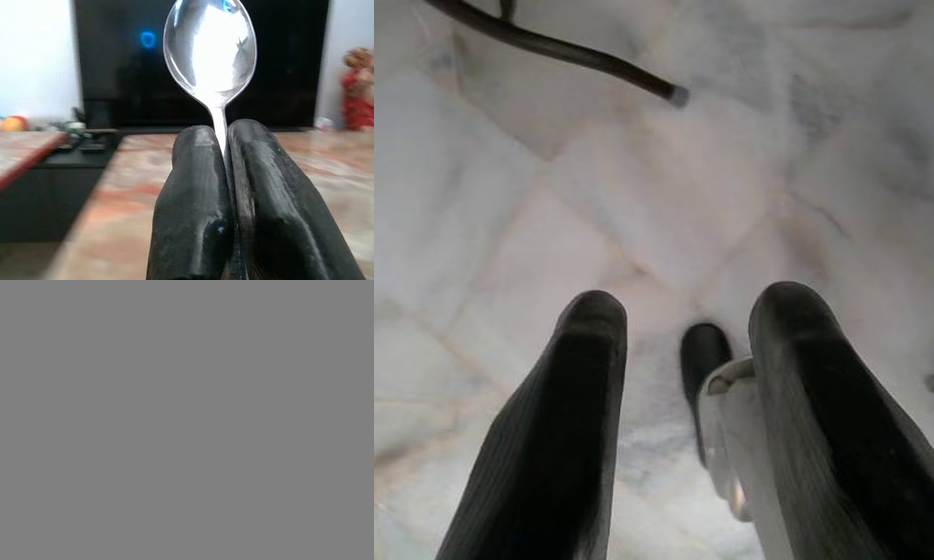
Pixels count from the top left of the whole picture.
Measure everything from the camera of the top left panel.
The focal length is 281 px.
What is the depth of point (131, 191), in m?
0.51
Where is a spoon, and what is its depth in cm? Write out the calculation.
Location: (211, 40)
Edge pixels: (184, 89), (256, 44)
Apparent span = sqrt((256 - 184)^2 + (89 - 44)^2) = 85 px
Physical span: about 3.6 cm
Depth = focal length * physical span / apparent span = 281 * 3.6 / 85 = 11.9 cm
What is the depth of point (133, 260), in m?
0.34
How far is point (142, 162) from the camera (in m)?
0.68
